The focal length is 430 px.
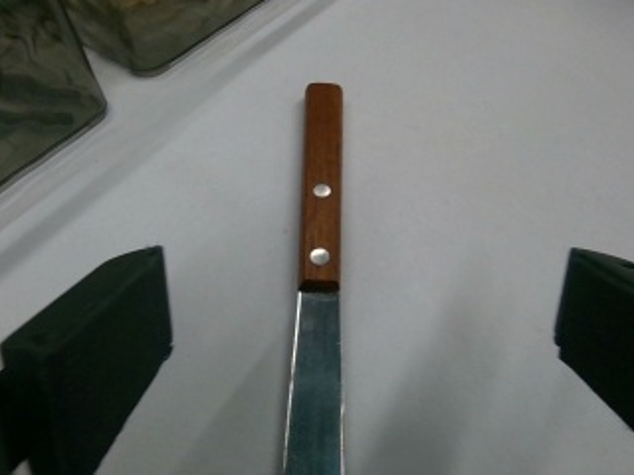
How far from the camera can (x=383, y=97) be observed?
196 mm

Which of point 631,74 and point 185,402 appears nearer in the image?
point 185,402

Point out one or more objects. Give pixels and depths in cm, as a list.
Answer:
- wooden handle (321, 189): 15.2 cm

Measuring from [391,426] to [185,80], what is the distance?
0.169 meters

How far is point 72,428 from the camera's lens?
0.202 feet

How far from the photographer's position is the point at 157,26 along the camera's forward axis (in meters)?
0.188

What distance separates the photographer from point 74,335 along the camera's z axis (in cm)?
6.2

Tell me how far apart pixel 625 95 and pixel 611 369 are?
184 millimetres

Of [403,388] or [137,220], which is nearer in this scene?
[403,388]

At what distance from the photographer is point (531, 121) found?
190 mm

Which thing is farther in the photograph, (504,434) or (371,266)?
(371,266)

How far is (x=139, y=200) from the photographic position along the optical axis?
0.159 meters

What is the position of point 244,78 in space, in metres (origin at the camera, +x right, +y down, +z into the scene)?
(-0.034, -0.075, 0.201)

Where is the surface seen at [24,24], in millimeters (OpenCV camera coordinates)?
(-95, -70, 141)

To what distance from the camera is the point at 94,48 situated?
0.206 m

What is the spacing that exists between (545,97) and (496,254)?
9.9 centimetres

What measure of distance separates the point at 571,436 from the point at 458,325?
0.041m

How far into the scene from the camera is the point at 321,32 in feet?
0.737
